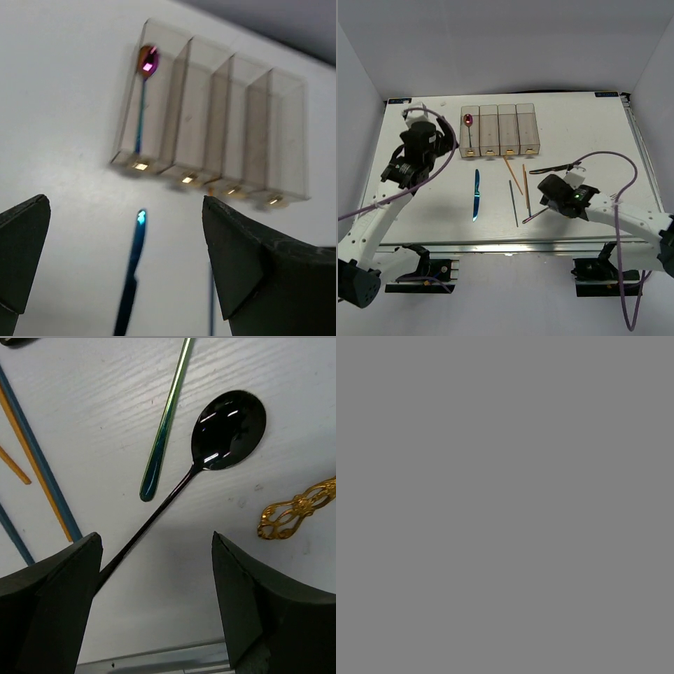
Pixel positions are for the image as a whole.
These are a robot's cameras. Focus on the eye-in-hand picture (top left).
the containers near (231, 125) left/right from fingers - Right 18.1 centimeters
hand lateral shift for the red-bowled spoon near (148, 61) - Right 2.6 centimeters
